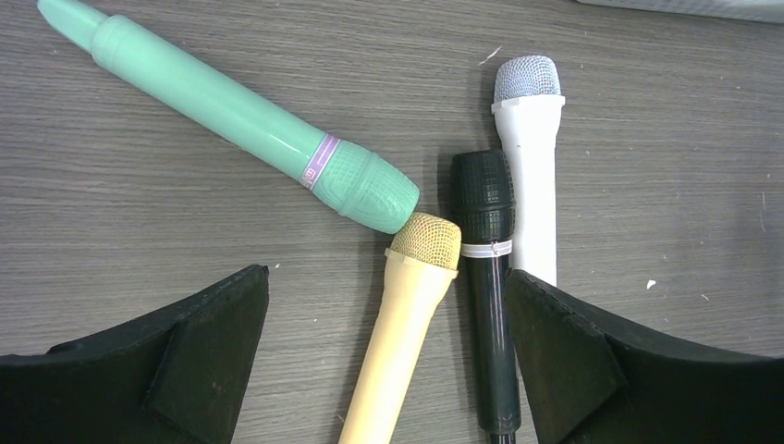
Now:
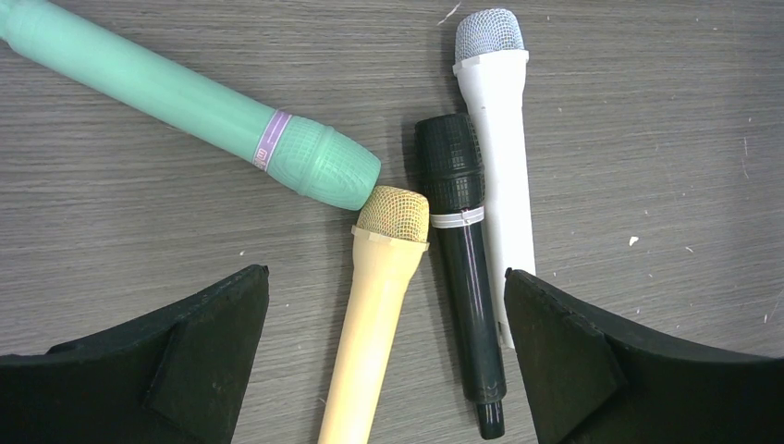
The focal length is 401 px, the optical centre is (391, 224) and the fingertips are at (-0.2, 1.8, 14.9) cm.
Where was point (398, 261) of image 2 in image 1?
[427, 285]
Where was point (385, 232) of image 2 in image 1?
[419, 257]
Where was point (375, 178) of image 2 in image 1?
[414, 204]
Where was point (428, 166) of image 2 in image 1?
[463, 197]
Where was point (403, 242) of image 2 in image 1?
[435, 268]
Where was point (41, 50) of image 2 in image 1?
[120, 63]
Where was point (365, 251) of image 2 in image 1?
[398, 273]
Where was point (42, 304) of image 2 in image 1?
[85, 299]
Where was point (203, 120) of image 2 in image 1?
[259, 138]
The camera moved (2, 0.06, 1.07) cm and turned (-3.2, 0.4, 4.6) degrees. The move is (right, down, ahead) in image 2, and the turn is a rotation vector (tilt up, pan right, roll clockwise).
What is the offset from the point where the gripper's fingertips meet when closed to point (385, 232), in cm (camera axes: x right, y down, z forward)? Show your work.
In image 1: (419, 257)
Lens distortion: small
Without the rotation = (419, 257) rotated by (3.2, -0.4, -4.6) degrees = (418, 232)
Shift in x = 418 - 385 = 33 px
Pixels from centre = 418 - 391 = 27 px
Depth = (focal length * move right - pixels from centre * move ahead) / shift = (401 * 2 - 27 * 1.07) / 33 = (802 - 28.89) / 33 = 773.11 / 33 = 23.4 cm
Right of the camera = (x - centre x) * depth / focal length = (385 - 391) * 23.4 / 401 = -0.4 cm
Down from the camera = (y - centre y) * depth / focal length = (232 - 224) * 23.4 / 401 = 0.5 cm
Offset = (right, down, depth) - fingertips = (-0.4, 0.5, 23.4) - (-0.2, 1.8, 14.9) = (-0.2, -1.3, 8.5) cm
If I closed now, would that point be between the fingertips? no
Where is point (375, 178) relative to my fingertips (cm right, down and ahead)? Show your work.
In image 1: (414, 204)
Lens distortion: small
Without the rotation = (414, 204) rotated by (3.2, -0.4, -4.6) degrees = (409, 180)
Shift in x = 409 - 375 = 34 px
Pixels from centre = 409 - 391 = 18 px
Depth = (focal length * move right - pixels from centre * move ahead) / shift = (401 * 2 - 18 * 1.07) / 34 = (802 - 19.26) / 34 = 782.74 / 34 = 23.0 cm
Right of the camera = (x - centre x) * depth / focal length = (375 - 391) * 23.0 / 401 = -0.9 cm
Down from the camera = (y - centre y) * depth / focal length = (178 - 224) * 23.0 / 401 = -2.6 cm
Offset = (right, down, depth) - fingertips = (-0.9, -2.6, 23.0) - (-0.2, 1.8, 14.9) = (-0.7, -4.4, 8.1) cm
If I closed now, would that point be between the fingertips? no
